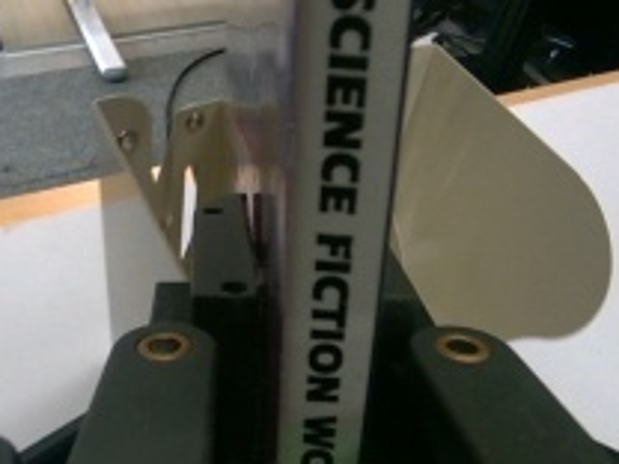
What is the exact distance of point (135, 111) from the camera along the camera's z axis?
25.2cm

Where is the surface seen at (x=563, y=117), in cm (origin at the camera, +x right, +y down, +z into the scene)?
(22.8, -10.3, 61.9)

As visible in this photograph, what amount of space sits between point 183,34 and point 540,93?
1.492m

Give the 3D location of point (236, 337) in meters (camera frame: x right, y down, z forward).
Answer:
(-0.010, 0.014, 0.083)

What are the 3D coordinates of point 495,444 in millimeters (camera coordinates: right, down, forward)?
(17, 20, 63)

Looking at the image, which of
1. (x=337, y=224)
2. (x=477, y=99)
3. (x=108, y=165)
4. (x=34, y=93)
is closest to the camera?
(x=337, y=224)

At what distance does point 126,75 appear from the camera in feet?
5.589

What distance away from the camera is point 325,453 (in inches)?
2.84

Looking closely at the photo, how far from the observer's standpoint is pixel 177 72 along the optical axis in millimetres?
1791

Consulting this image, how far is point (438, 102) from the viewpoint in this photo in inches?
12.12

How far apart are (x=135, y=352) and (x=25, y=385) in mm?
307

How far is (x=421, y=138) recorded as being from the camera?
1.067ft

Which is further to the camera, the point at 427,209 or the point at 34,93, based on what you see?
the point at 34,93

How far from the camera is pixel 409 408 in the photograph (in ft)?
0.256

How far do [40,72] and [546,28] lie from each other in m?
1.371

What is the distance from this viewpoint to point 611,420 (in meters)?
0.389

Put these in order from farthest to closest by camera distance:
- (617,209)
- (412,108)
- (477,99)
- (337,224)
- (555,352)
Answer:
(617,209) > (555,352) > (412,108) > (477,99) > (337,224)

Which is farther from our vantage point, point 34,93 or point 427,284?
point 34,93

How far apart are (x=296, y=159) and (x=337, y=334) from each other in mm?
19

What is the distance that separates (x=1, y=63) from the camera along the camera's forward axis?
5.427 feet

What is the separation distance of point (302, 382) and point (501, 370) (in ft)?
0.077
